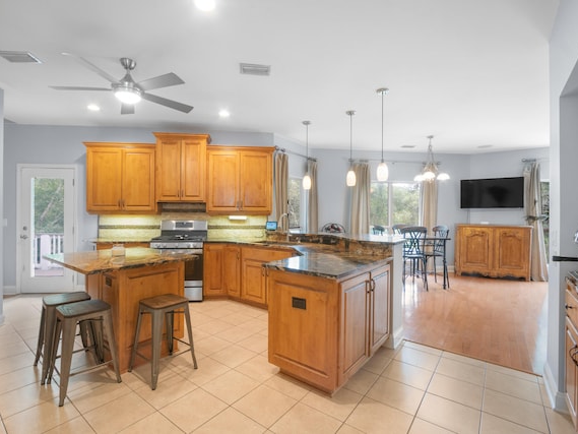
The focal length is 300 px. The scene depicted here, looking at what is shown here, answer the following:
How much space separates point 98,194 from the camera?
4.67 metres

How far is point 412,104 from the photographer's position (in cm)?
391

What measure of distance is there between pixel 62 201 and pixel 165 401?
4279 mm

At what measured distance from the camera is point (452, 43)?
251 centimetres

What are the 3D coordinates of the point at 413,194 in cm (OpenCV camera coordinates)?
(297, -53, 709)

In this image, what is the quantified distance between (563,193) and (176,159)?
15.1 feet

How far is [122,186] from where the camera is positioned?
15.4 ft

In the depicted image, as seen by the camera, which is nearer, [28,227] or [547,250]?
[28,227]

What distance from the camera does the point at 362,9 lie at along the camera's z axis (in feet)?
6.93

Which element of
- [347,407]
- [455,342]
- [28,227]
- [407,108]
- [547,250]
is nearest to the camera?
[347,407]

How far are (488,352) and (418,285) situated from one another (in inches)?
106

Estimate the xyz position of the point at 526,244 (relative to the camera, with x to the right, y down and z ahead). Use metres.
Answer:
(4.72, 0.54, 5.90)

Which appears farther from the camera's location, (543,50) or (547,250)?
(547,250)

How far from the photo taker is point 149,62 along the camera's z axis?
9.44 ft

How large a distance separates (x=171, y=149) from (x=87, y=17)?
254cm

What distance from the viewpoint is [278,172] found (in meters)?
5.50

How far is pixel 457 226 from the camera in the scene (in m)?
6.52

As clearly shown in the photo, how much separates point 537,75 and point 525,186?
413 cm

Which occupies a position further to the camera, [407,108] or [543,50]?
[407,108]

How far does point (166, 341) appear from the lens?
280 centimetres

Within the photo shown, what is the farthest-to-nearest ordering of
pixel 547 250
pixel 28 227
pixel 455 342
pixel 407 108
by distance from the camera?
pixel 547 250 > pixel 28 227 > pixel 407 108 > pixel 455 342

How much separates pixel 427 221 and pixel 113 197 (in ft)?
20.6

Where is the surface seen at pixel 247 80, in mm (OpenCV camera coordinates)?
(-455, -1490, 3275)
